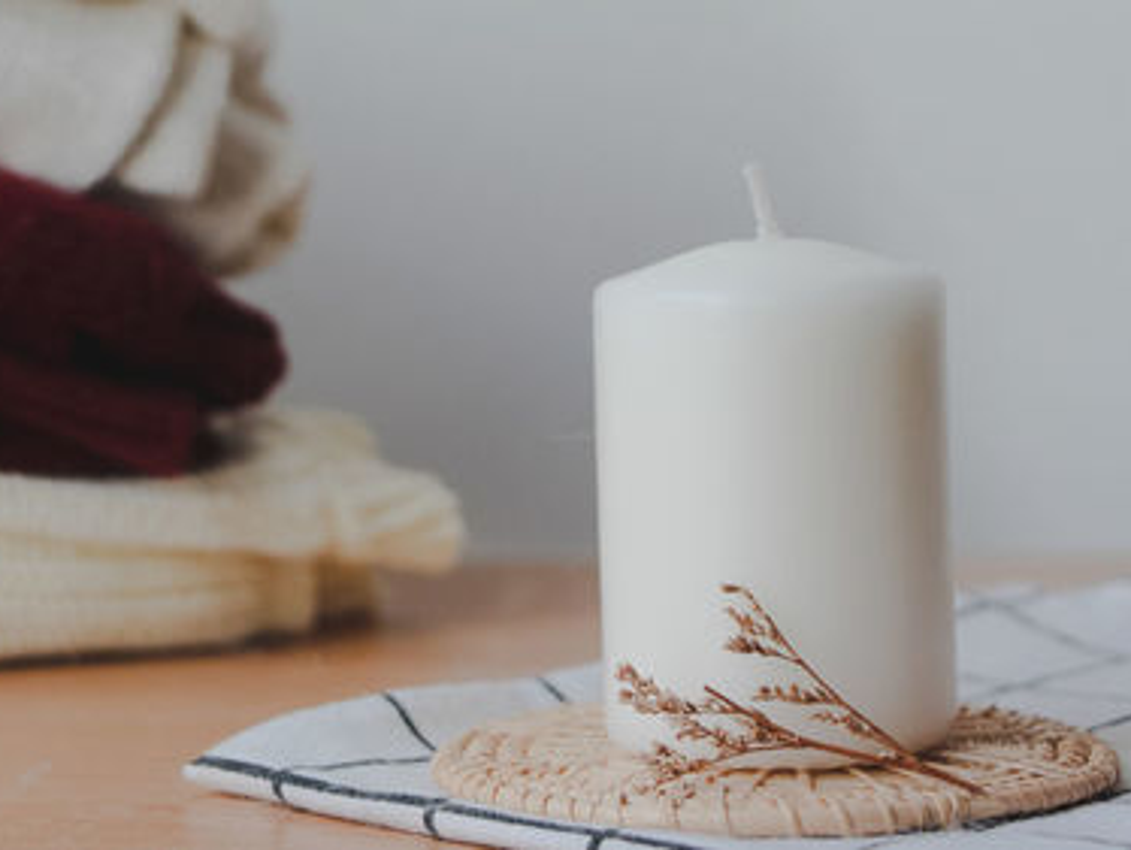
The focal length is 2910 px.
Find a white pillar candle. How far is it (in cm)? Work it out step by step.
Position in the image: (772, 491)
Edge pixels: (754, 170), (796, 763)
Apparent size = √((796 − 754)² + (763 − 170)²) = 594 px
Actual size ≈ 11.5 cm
Distance = focal length × actual size / apparent size = 2910 × 11.5 / 594 = 56.3 cm
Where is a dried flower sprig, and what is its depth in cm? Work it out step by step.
Position in the image: (754, 721)
Edge pixels: (618, 676), (981, 791)
Apparent size = √((981 − 618)² + (791 − 676)²) = 381 px
Actual size ≈ 7.3 cm
Distance = focal length × actual size / apparent size = 2910 × 7.3 / 381 = 55.8 cm
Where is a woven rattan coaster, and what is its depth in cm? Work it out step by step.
Position in the image: (772, 797)
Edge pixels: (433, 772), (1117, 778)
Apparent size = √((1117 − 433)² + (778 − 772)²) = 684 px
Actual size ≈ 12.9 cm
Distance = focal length × actual size / apparent size = 2910 × 12.9 / 684 = 54.9 cm
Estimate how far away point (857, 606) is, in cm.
56.4
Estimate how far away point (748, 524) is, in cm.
56.2
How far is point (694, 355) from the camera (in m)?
0.563
